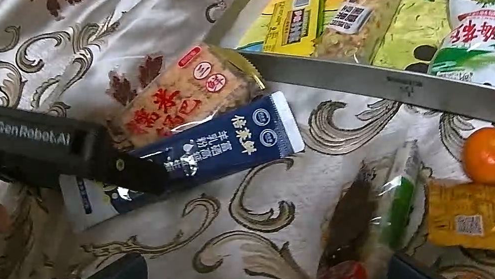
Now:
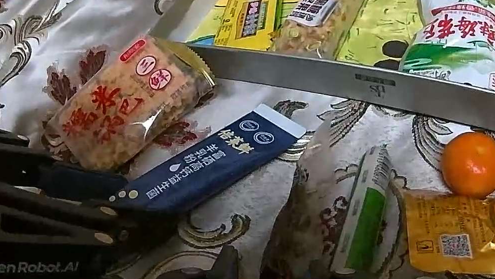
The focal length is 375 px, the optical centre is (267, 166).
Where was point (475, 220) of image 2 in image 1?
[488, 204]
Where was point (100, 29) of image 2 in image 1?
[157, 37]
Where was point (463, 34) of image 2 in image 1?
[485, 38]
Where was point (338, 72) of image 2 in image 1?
[372, 75]
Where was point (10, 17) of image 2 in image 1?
[68, 25]
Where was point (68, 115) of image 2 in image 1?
[131, 114]
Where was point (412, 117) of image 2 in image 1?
[439, 115]
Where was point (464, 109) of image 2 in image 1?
[484, 107]
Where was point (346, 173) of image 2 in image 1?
[380, 164]
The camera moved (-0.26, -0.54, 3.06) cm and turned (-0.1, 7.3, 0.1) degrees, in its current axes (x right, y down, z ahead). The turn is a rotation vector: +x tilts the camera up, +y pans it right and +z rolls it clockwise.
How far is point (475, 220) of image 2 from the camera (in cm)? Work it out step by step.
Same point in image 1: (488, 204)
Lens distortion: too large to triangulate
Estimated depth ≈ 14.7 cm
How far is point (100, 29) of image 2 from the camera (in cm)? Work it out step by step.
Same point in image 1: (157, 37)
Lens distortion: too large to triangulate
Estimated depth ≈ 29.7 cm
